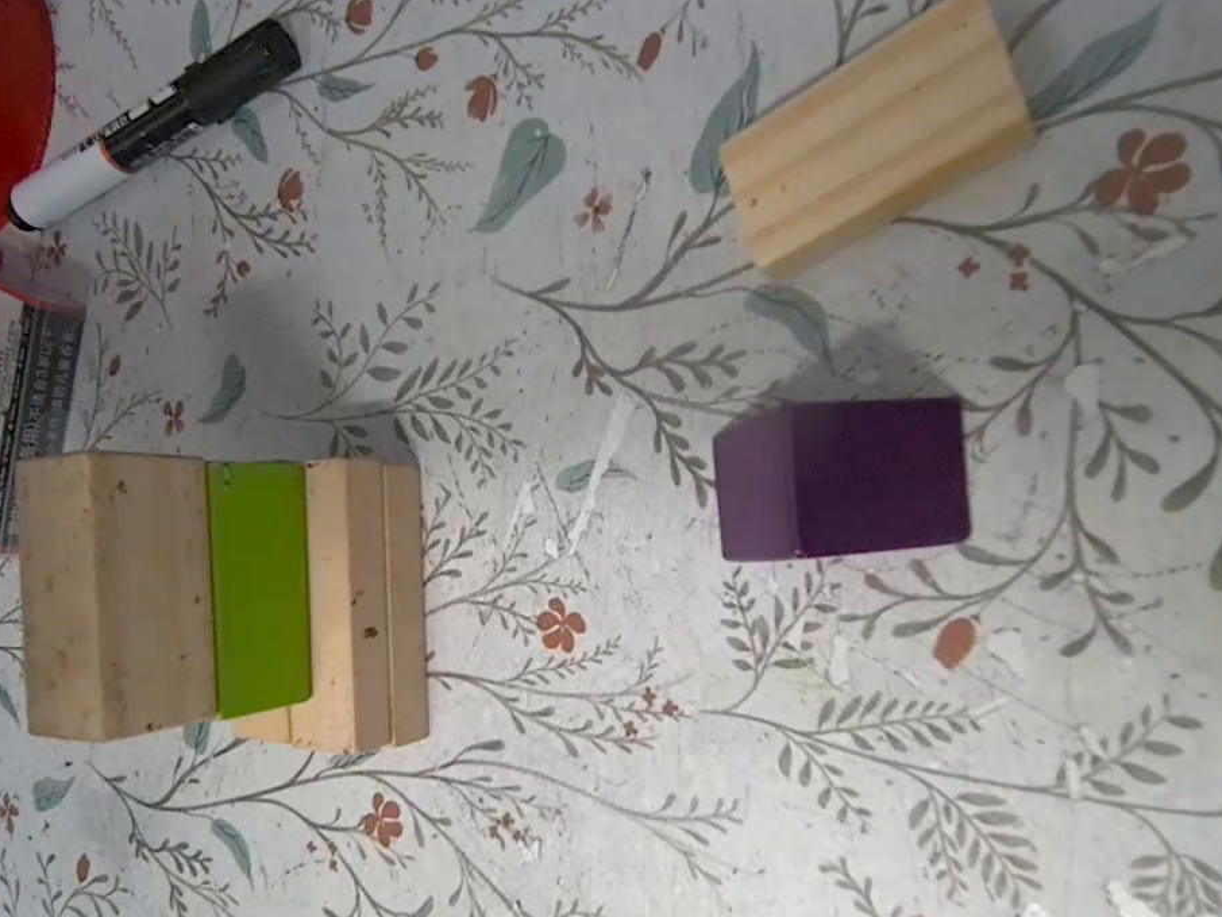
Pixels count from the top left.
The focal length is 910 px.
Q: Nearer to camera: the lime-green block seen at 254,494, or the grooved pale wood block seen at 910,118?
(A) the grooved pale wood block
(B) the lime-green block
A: (A)
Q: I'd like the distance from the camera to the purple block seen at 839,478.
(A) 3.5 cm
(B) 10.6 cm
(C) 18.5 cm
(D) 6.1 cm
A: (C)
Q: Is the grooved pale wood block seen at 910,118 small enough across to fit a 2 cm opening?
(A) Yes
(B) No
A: (B)
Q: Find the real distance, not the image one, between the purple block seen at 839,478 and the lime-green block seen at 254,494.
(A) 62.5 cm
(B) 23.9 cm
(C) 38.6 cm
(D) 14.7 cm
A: (D)
